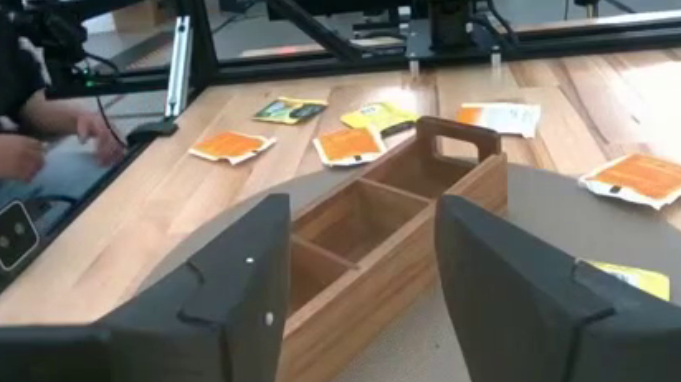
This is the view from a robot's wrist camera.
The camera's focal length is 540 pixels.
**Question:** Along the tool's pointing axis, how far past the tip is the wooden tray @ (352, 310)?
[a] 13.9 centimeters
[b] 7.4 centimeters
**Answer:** a

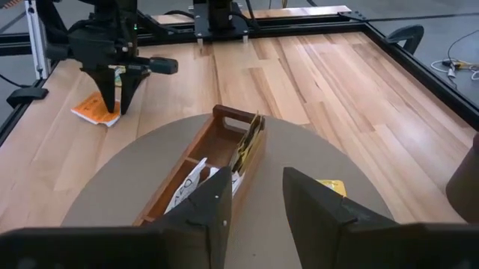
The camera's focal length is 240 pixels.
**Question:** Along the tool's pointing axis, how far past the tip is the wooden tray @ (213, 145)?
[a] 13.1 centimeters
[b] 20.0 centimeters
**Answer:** b

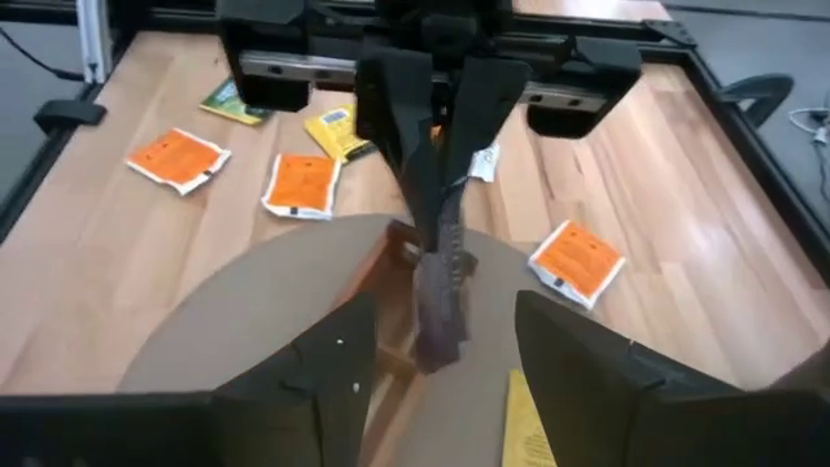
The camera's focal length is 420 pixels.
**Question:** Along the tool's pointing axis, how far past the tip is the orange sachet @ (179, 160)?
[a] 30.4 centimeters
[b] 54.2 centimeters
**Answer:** a

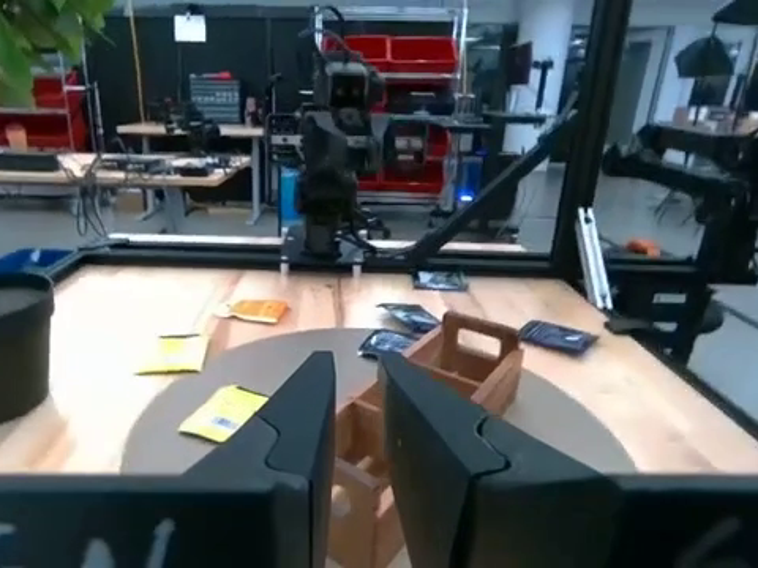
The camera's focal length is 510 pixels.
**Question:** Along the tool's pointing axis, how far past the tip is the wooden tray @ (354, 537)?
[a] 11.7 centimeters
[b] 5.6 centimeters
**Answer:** a

